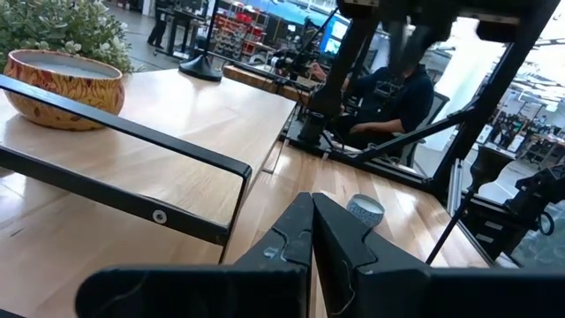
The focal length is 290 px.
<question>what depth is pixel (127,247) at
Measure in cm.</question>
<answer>The depth is 27.3 centimetres.</answer>
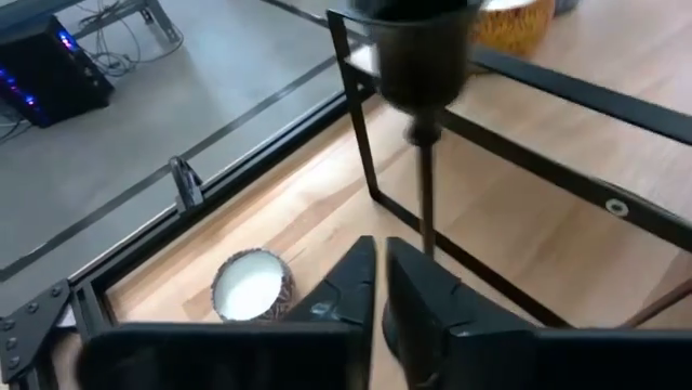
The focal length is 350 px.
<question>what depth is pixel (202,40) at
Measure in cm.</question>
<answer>The depth is 246.1 centimetres.</answer>
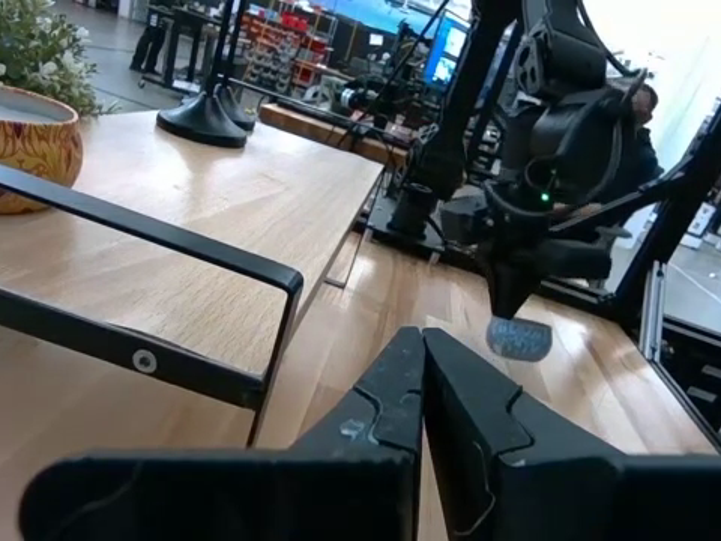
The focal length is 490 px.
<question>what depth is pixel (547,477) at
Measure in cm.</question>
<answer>The depth is 4.5 centimetres.</answer>
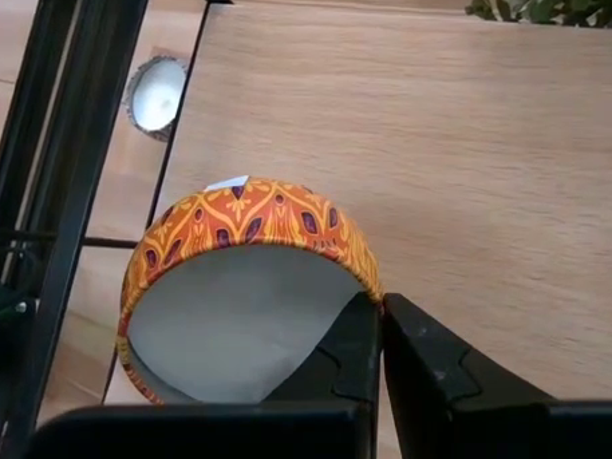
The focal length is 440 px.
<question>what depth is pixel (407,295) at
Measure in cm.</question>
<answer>The depth is 12.9 centimetres.</answer>
